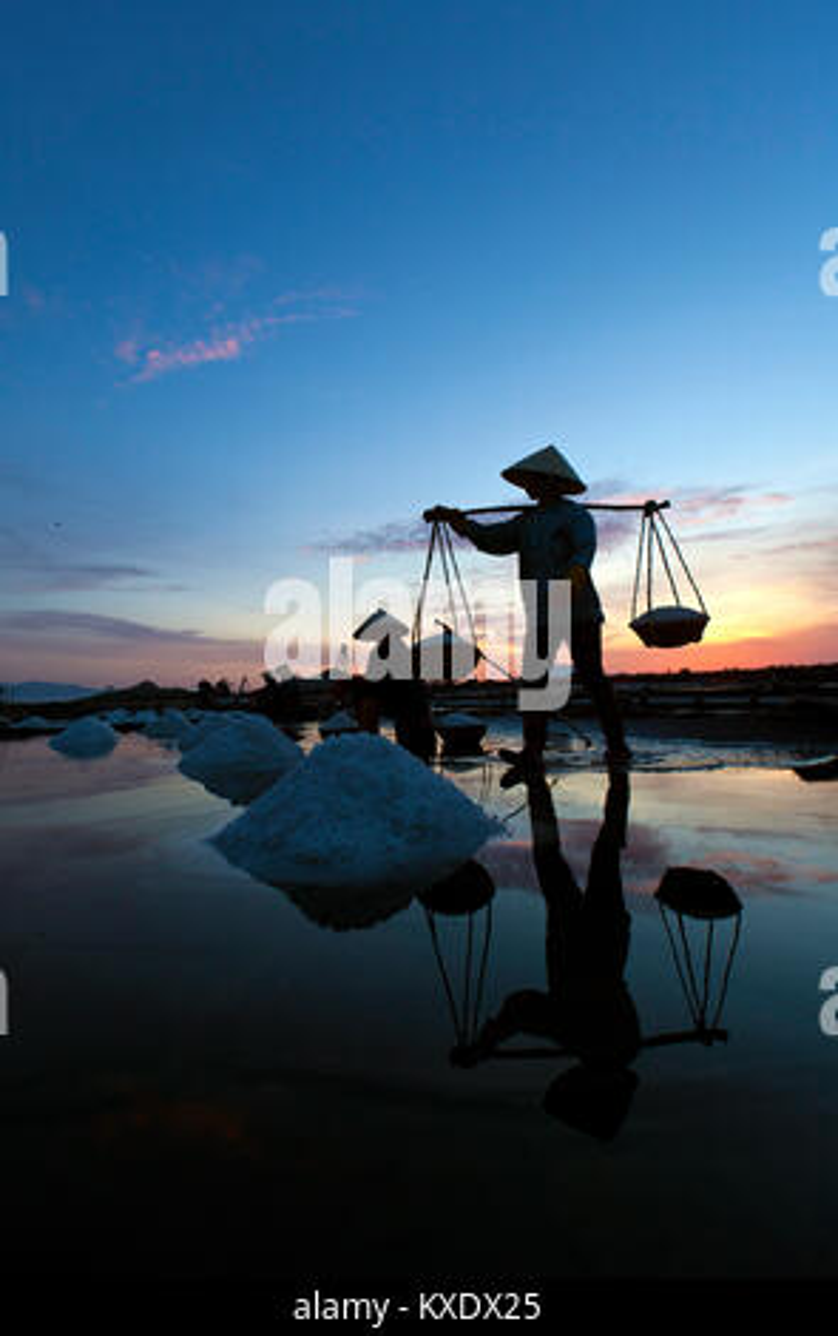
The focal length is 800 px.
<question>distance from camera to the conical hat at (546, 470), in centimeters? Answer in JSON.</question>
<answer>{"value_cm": 406.9}</answer>
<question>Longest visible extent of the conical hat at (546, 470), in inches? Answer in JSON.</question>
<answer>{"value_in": 15.6}</answer>
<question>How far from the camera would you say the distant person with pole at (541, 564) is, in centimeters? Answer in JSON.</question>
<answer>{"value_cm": 410.4}</answer>
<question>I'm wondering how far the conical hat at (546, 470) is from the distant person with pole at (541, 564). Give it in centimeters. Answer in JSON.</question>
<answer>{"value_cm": 47.6}</answer>
